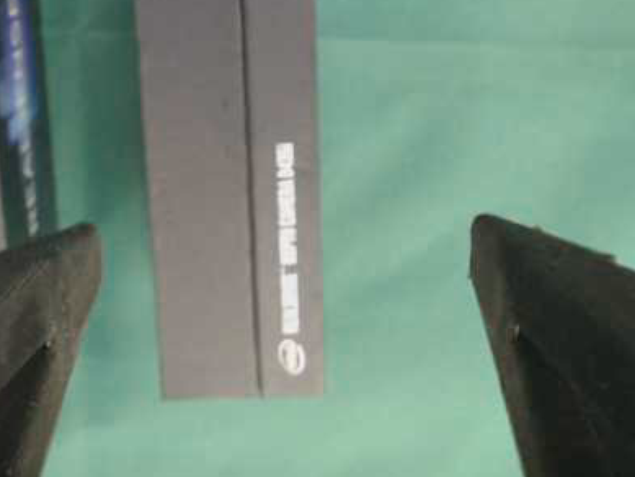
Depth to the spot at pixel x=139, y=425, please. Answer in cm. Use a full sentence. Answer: The camera is separated from the spot at pixel x=139, y=425 by 44.2 cm.
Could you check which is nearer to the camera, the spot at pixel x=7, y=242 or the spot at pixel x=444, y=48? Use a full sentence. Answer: For the spot at pixel x=7, y=242 versus the spot at pixel x=444, y=48, closer to the camera is the spot at pixel x=7, y=242.
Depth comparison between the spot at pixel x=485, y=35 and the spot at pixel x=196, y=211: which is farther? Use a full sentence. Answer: From the camera's viewpoint, the farther of the spot at pixel x=485, y=35 and the spot at pixel x=196, y=211 is the spot at pixel x=485, y=35.
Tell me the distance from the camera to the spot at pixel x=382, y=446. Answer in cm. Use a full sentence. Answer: Seen from the camera, the spot at pixel x=382, y=446 lies at a depth of 44.8 cm.
